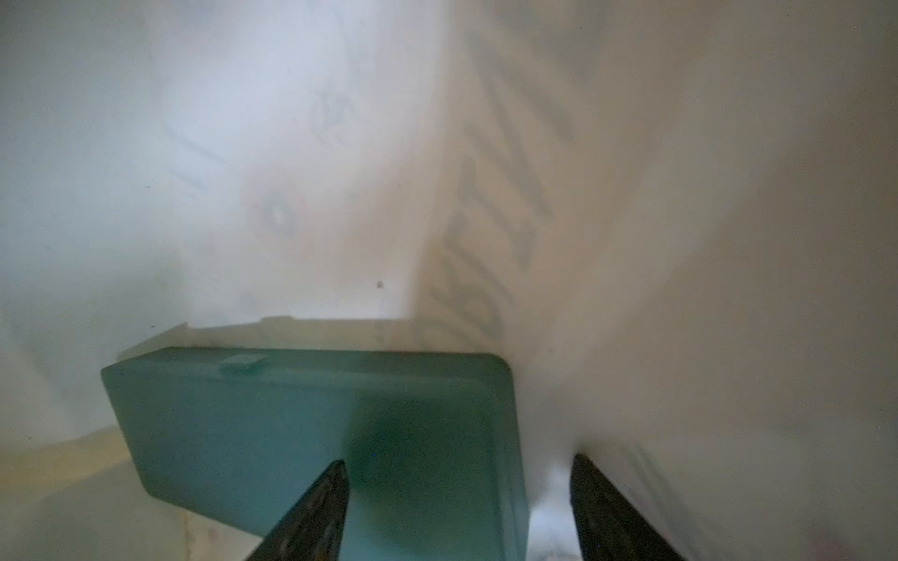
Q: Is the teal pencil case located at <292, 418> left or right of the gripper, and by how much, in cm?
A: Left by 5.0 cm
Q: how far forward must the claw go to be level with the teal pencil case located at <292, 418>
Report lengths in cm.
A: 0.7 cm
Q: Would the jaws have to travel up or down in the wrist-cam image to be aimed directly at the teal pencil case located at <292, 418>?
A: Up
